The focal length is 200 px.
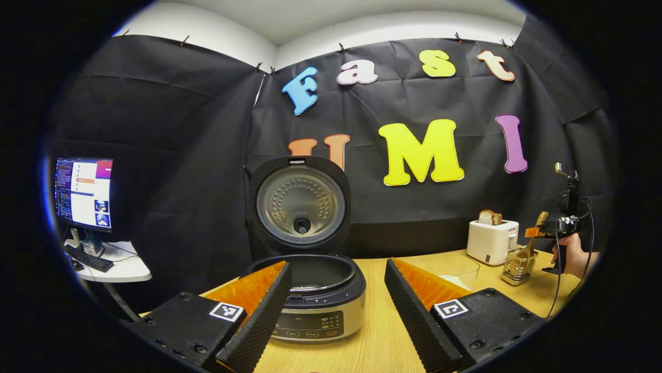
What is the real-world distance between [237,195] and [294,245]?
2.146ft

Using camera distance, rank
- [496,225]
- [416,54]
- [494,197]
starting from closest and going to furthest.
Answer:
[496,225]
[494,197]
[416,54]

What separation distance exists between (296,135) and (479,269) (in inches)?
39.91

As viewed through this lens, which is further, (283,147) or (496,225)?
(283,147)

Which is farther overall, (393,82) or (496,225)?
(393,82)

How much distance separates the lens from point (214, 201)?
0.808 m

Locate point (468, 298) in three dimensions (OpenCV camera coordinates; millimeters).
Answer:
(68, 65, 60)

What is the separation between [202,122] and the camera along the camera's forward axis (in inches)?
30.49

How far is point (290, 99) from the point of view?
3.176ft

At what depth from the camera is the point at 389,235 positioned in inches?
27.76

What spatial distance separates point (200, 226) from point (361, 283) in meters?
0.827

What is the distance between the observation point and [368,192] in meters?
0.743

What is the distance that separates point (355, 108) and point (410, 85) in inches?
11.46

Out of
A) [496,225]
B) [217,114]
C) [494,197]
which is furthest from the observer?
[217,114]

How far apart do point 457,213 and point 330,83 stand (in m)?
0.928

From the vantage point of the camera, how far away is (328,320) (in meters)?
0.190

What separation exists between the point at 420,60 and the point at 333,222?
931mm

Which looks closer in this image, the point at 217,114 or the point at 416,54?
the point at 416,54

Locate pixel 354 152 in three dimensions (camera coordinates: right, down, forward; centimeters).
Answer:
(9.9, -16.6, 79.1)

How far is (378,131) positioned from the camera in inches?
29.19

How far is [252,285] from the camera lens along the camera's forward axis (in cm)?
10.3

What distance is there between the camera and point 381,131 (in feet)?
2.412

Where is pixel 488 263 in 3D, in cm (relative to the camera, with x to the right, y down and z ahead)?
(51.1, 29.3, 41.1)
